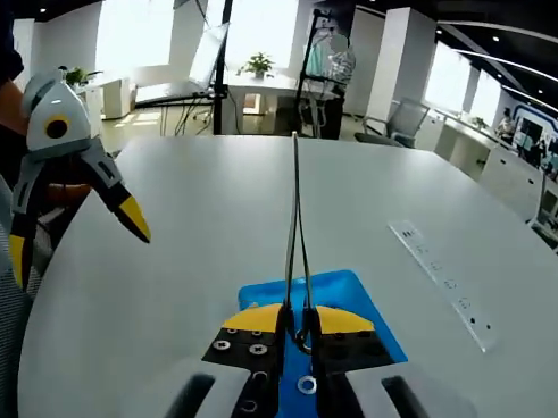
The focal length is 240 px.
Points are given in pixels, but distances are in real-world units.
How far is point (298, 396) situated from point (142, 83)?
479.2 centimetres

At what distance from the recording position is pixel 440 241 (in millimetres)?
376

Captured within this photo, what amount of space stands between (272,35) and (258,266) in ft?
13.87

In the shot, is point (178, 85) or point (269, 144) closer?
point (269, 144)

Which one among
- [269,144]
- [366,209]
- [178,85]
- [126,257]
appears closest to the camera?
[126,257]

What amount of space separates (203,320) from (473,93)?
648.7 cm

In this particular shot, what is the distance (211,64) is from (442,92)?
5.09m

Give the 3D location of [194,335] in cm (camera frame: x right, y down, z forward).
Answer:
(-8.8, 12.9, 21.1)

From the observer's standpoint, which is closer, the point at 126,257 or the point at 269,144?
the point at 126,257

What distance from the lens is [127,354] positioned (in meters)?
0.17

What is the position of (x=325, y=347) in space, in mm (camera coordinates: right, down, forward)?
(15, 48, 72)

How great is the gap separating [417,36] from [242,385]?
457.0cm

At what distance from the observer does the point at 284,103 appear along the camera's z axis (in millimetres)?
2545

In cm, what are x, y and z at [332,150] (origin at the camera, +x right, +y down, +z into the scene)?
(15.8, -17.5, 68.8)

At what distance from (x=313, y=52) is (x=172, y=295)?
1.88m

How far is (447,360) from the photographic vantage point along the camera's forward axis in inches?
7.38

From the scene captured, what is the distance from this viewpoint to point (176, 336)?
0.20m

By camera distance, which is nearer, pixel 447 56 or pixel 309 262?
pixel 309 262

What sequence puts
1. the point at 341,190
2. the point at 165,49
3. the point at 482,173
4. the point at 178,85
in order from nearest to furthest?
the point at 341,190 < the point at 178,85 < the point at 482,173 < the point at 165,49

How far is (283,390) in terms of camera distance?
173mm

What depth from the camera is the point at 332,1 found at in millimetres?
1273

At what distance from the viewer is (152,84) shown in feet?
11.51

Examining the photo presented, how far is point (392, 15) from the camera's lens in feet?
9.22
